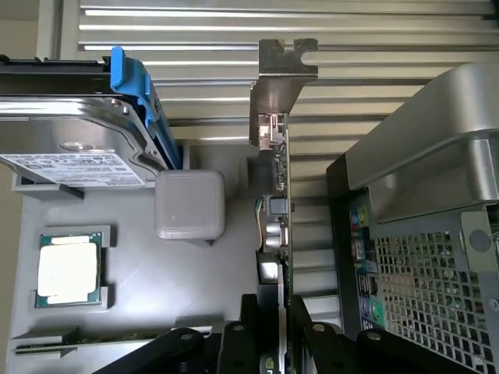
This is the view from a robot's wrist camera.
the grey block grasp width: 28 mm
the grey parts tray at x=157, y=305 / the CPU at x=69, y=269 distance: 72 mm
